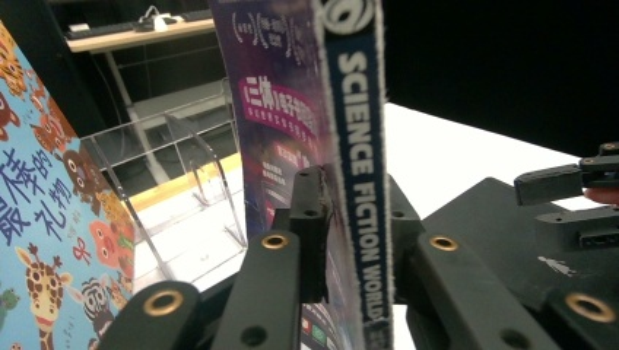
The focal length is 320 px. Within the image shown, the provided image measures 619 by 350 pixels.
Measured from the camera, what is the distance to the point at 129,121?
1.673 metres

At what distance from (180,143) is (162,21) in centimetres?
128.5

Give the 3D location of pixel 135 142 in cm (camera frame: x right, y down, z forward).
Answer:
(-19.7, -3.7, 35.6)

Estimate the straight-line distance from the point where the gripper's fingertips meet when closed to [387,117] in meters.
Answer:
0.519

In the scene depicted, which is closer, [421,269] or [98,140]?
[421,269]

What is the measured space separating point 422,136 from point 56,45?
144.2cm

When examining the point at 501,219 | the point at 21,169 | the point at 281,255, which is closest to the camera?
the point at 281,255

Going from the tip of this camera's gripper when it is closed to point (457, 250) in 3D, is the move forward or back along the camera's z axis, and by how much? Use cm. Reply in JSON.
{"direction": "back", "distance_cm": 4.3}

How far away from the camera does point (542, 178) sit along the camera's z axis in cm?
22.1

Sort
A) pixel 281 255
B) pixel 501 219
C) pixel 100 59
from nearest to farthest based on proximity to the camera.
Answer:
pixel 281 255 → pixel 501 219 → pixel 100 59

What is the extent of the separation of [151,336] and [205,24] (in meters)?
1.595

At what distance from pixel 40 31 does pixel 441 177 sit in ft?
5.062

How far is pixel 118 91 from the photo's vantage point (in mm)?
1578

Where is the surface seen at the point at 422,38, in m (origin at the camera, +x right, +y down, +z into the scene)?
(0.498, -0.601, 1.382)

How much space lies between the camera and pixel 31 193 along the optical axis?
209 mm

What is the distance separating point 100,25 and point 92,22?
2.9 cm

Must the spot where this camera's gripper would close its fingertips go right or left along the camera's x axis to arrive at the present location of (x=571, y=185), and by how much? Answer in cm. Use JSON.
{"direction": "right", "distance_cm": 17.1}

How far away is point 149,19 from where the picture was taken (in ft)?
4.557

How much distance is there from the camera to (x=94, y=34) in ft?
4.231

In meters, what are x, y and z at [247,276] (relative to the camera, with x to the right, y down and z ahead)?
(-0.012, 0.020, 0.061)

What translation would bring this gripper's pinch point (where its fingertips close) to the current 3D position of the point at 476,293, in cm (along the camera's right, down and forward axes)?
(2.0, 1.5, -5.6)

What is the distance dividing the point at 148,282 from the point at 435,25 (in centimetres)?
141.9

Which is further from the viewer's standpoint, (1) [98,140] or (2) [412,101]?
(2) [412,101]

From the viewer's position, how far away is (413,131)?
1.775 ft

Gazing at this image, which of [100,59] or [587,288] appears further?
[100,59]

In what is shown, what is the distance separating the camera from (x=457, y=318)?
54mm

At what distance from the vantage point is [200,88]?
1.870 meters
